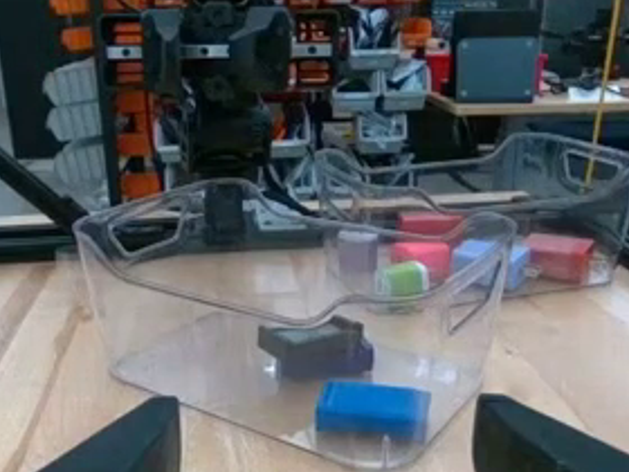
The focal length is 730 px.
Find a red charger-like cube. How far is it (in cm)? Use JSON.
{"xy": [558, 252], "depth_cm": 60.3}
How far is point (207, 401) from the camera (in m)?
0.45
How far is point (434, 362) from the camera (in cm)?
39.9
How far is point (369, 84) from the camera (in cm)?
228.0
